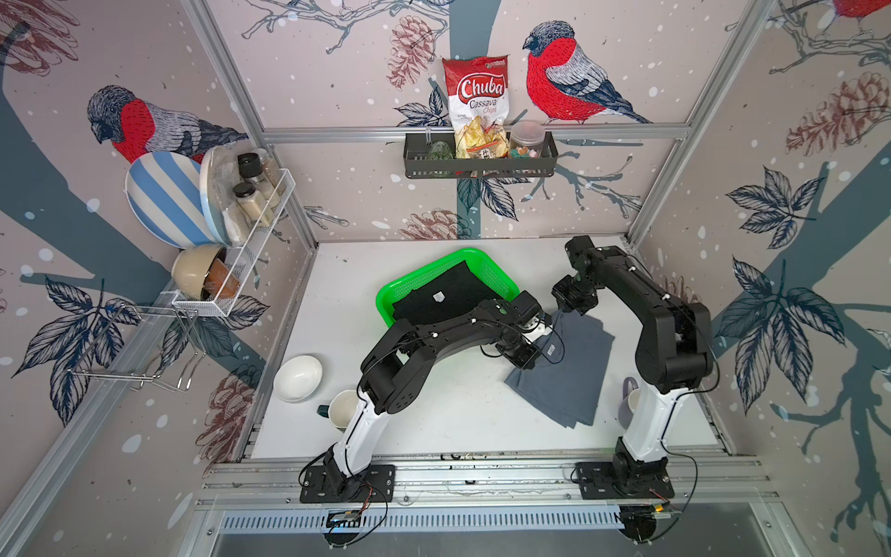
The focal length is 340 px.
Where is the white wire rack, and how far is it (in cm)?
(269, 210), 82.4 cm
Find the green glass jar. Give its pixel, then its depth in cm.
(441, 149), 91.3 cm
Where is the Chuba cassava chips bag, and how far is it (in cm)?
(479, 98), 80.7 cm
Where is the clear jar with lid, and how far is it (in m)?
(528, 137), 0.829 m
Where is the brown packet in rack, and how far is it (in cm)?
(223, 283), 65.6 cm
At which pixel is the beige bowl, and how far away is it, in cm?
(190, 268), 60.8 cm
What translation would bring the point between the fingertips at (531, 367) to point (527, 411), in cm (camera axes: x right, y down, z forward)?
-1.5, 10.4, -2.1
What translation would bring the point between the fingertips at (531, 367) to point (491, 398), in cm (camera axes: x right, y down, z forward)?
-10.4, 8.0, -0.1
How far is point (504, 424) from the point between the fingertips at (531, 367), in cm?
15.4
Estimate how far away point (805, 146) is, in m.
0.654
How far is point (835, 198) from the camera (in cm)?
60.5
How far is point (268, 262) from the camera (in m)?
1.017
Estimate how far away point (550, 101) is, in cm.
92.4
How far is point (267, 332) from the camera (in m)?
1.010
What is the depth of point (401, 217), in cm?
121.1
